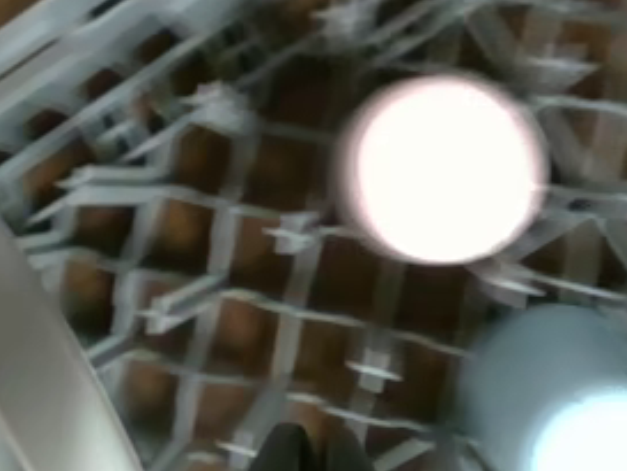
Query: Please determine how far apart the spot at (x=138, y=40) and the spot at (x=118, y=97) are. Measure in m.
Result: My estimate is 0.028 meters.
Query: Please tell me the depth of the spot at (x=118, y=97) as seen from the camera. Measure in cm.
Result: I'd estimate 33.5 centimeters.
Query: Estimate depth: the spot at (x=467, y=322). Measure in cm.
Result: I'd say 32.9 centimeters.
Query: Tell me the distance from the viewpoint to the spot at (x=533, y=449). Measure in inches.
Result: About 9.3 inches.
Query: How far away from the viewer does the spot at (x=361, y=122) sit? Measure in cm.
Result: Depth: 23.7 centimeters.
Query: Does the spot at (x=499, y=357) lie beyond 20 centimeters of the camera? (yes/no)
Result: yes
